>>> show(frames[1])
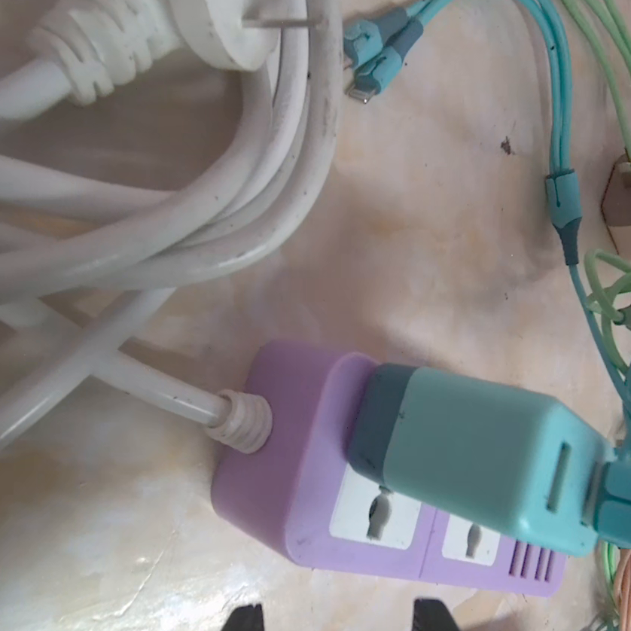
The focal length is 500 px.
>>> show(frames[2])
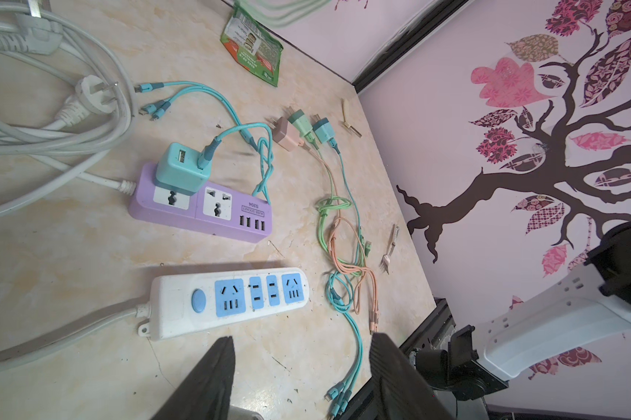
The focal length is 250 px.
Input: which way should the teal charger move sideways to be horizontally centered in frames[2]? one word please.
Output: right
